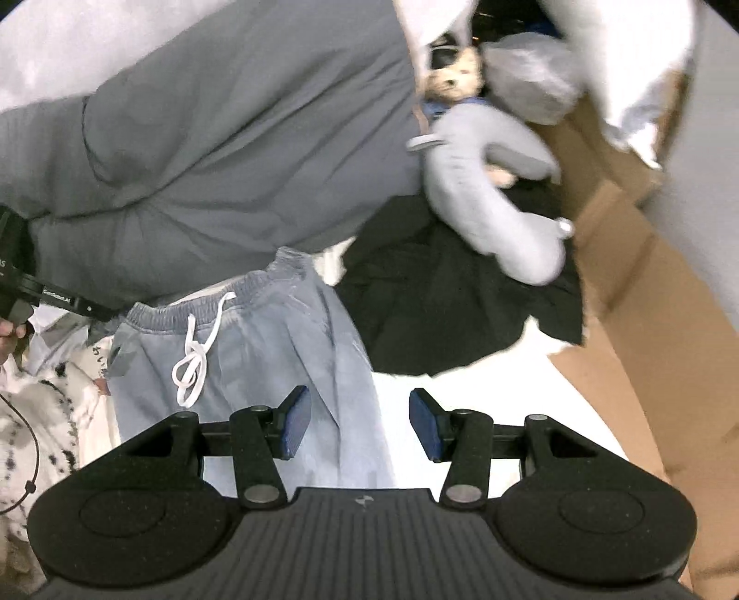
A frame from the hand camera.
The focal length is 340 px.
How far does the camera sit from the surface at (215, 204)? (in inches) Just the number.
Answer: 19.9
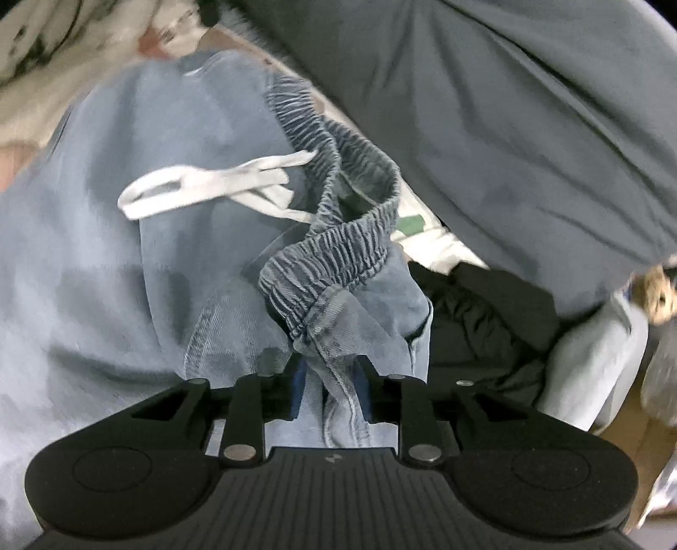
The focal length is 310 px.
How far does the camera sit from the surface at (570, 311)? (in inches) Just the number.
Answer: 12.3
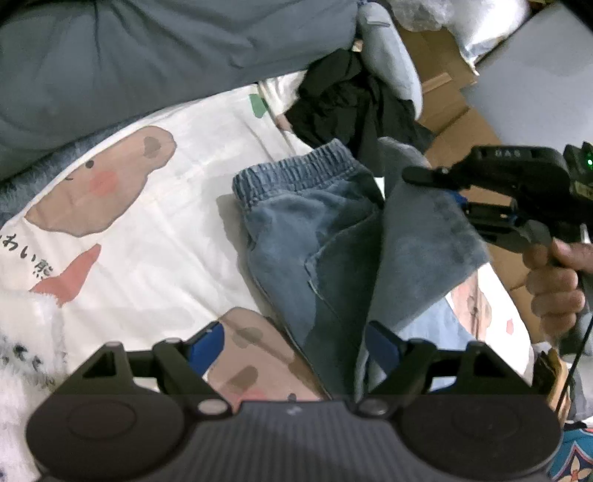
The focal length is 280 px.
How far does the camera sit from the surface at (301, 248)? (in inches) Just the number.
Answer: 11.7
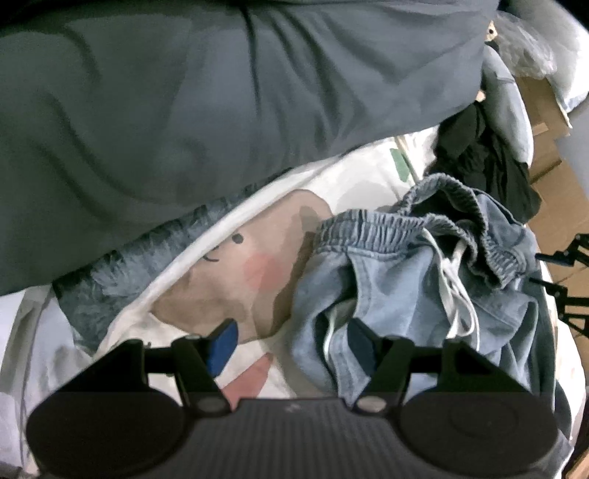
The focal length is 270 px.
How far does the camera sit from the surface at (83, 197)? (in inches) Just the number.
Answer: 5.5
